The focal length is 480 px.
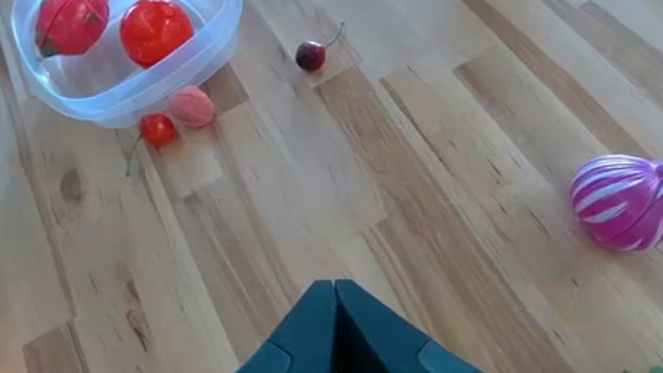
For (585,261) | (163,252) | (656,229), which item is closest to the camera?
(656,229)

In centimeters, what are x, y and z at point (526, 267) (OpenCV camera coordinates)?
(11.6, 4.9, 29.7)

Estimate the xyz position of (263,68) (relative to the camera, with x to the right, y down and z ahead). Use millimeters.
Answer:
(-55, -94, 389)

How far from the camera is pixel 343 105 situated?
1.195 ft

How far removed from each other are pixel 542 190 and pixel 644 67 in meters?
0.12

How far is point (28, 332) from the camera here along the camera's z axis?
30.7cm

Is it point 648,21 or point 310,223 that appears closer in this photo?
point 310,223

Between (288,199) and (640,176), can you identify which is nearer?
(640,176)

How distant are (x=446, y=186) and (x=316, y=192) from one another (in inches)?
3.41

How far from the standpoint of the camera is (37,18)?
39.9 centimetres

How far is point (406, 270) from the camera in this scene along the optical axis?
0.30m

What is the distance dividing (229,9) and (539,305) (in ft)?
0.99

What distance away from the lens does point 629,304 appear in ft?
0.93

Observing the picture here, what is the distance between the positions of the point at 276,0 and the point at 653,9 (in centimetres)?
28.3

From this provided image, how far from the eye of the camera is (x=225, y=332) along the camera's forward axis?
29.5 centimetres

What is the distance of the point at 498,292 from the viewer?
11.48 inches

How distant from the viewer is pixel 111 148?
0.37m

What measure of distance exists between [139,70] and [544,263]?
0.34 meters

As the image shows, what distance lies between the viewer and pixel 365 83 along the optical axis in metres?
0.37

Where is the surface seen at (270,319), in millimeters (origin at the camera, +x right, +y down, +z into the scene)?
(-39, 84, 296)

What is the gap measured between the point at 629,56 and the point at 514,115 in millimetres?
92

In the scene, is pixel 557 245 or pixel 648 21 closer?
pixel 557 245

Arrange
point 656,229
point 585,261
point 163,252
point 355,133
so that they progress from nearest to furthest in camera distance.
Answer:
point 656,229
point 585,261
point 163,252
point 355,133
